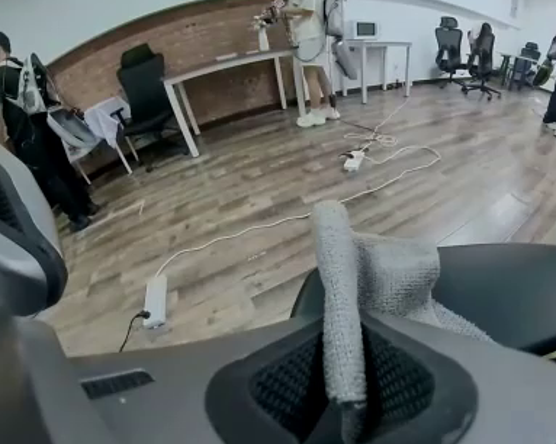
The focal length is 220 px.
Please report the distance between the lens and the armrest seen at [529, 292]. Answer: about 0.07 metres
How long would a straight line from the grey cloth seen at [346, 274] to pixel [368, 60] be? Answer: about 3.41 metres
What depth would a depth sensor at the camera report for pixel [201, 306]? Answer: about 0.91 metres
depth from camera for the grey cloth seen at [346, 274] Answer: about 0.10 metres
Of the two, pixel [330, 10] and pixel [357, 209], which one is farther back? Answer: pixel [330, 10]
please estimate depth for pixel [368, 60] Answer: about 2.39 metres
